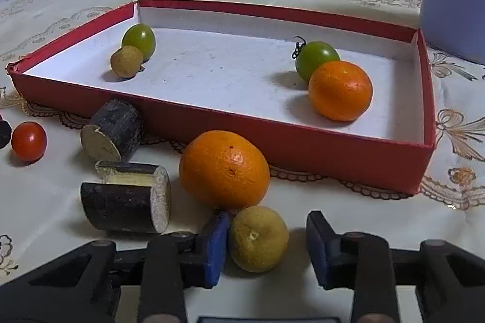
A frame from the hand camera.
1. Grasp planning: width of the orange at (223, 169)? No need to be exact. Reply in plain English.
Close to 0.04 m.
2. how far is it the small yellow-green fruit at (258, 229) to the blue kettle at (484, 8)
No need to be exact. Reply in plain English.
Somewhere around 0.34 m.
3. farther from camera: the red tray or the small yellow-green fruit at (258, 229)? Reply in plain English.
The red tray.
4. depth check: the orange at (223, 169) vs the blue kettle, which is farther
Reply in plain English.
Looks like the blue kettle.
5. dist the red tray at (220, 67) to the orange at (223, 169)? No need to be exact. Reply in plain English.
My estimate is 0.17 m.
